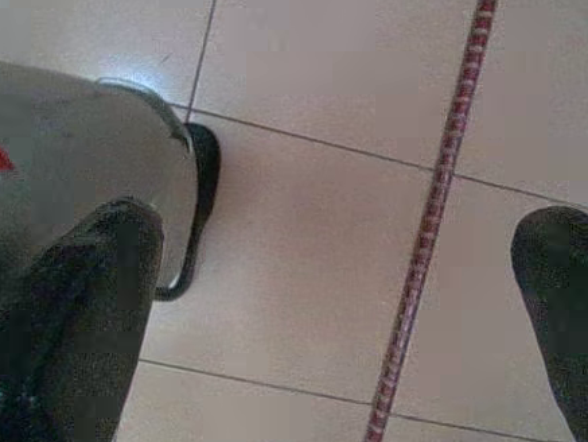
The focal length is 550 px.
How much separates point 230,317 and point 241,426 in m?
0.134

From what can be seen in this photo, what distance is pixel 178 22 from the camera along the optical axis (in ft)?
1.906

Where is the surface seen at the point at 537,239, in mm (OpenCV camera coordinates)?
(43, 3, 95)

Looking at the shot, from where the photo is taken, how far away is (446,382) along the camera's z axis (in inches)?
26.22

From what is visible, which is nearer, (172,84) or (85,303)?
(85,303)

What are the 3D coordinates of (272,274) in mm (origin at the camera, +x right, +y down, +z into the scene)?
(-26, 61, 632)

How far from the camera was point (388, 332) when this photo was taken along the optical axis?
653 mm

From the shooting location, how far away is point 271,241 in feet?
2.052

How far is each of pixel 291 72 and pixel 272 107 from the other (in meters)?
0.044

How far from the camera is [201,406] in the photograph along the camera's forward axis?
64.5 centimetres

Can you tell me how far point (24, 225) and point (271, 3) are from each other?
53.5cm

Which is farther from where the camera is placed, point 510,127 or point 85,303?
point 510,127

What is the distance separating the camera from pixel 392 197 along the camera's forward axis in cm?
63.1

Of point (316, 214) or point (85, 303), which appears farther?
point (316, 214)

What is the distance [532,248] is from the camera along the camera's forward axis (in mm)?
98

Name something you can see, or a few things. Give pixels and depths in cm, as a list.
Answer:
- thin dark red tile strip [451,148]: 62.1 cm

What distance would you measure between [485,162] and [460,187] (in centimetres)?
4.1

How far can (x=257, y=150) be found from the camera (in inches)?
23.95
